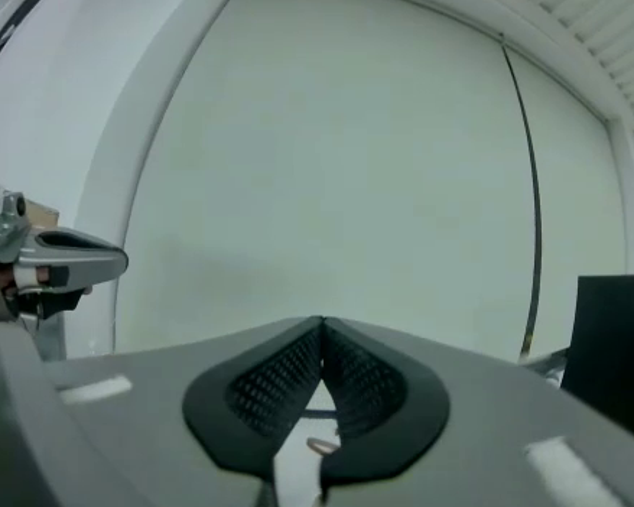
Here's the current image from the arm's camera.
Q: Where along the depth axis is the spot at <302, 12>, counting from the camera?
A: 66.0 centimetres
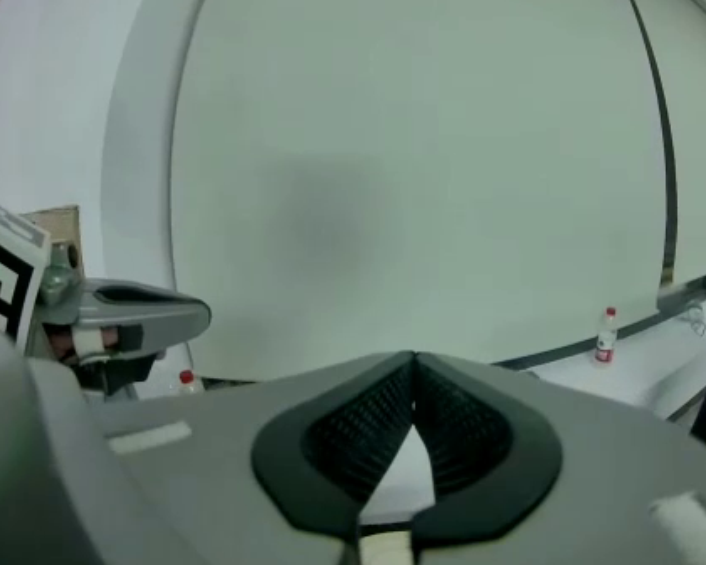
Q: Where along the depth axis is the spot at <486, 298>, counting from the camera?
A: 62.9 centimetres
